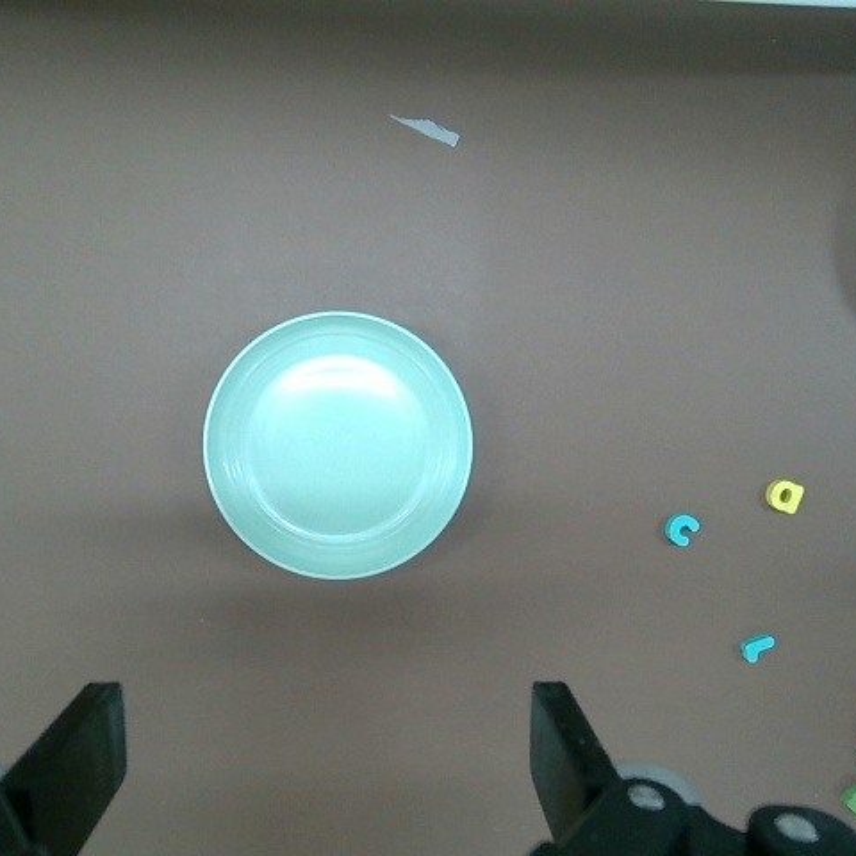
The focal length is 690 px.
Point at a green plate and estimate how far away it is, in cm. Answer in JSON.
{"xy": [337, 446], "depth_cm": 52.6}
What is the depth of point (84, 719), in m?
0.131
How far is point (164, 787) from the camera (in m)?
0.541
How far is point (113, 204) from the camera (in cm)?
51.2
